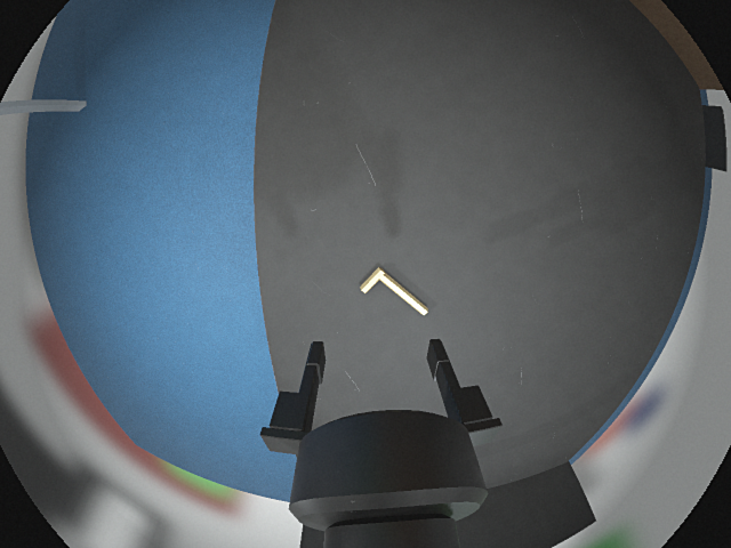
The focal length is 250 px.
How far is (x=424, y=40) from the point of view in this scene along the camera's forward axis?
0.542ft

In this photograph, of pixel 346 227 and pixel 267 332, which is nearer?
pixel 346 227

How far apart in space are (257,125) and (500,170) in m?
0.248

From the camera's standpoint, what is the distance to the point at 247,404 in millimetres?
1665

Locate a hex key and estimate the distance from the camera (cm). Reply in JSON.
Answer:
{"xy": [394, 287], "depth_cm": 25.6}

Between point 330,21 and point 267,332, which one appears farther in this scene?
point 267,332

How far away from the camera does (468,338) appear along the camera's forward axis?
29.2 centimetres

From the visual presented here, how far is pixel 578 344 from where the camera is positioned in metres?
0.305

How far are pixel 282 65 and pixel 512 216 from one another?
28.3 cm

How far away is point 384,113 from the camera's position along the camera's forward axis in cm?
19.9

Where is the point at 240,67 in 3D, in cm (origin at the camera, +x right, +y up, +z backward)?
(-61.0, 100.6, -82.2)

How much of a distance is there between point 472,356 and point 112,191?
210.5 cm

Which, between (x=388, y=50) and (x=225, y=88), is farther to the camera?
(x=225, y=88)

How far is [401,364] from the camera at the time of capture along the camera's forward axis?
1.007ft

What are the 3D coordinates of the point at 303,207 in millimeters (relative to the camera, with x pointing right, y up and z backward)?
(-61, 65, -233)

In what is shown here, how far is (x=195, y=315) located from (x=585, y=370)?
1.836 meters

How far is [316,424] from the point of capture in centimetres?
36.3

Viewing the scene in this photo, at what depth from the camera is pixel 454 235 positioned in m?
0.243
